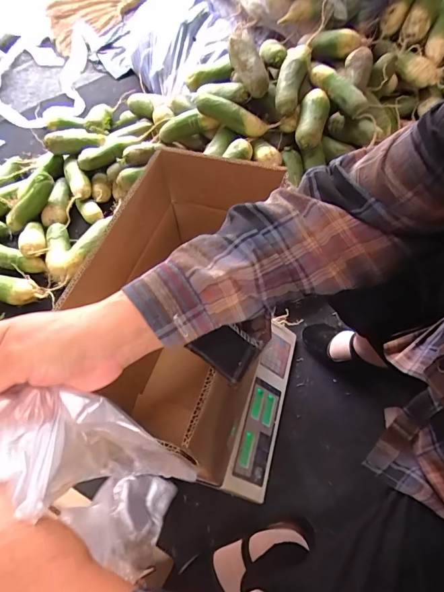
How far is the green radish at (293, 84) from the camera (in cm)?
88.4
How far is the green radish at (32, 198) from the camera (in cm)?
97.5
